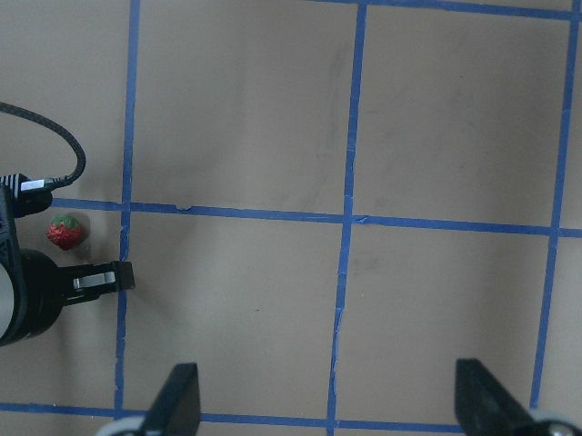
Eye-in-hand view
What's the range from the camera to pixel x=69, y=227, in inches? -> Approximately 16.8 in.
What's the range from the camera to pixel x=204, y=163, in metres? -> It's 0.448 m away.
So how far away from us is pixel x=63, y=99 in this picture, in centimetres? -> It's roughly 43.9 cm from the lens.
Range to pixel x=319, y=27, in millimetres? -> About 440 mm.
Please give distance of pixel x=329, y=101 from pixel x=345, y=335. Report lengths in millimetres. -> Straight line: 255 mm.
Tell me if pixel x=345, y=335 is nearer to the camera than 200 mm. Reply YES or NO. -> NO.
